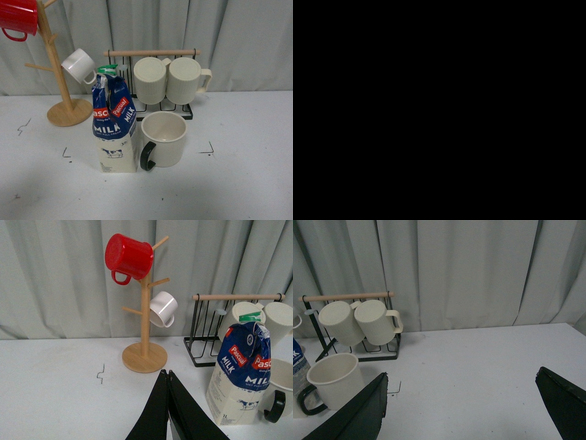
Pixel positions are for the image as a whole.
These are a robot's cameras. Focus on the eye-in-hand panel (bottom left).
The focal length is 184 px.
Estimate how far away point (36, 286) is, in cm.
48.3
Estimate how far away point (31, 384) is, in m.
0.434
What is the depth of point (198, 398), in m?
0.406
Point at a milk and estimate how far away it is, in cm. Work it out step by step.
Pixel: (240, 376)
Edge pixels: (215, 366), (269, 383)
Span in pixels = sqrt((269 - 215)**2 + (383 - 366)**2) = 57 px
Physical span ~ 9.0 cm
Depth = focal length * physical span / span in pixels = 184 * 9.0 / 57 = 29.1 cm
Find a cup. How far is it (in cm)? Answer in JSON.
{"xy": [280, 391], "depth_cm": 31.5}
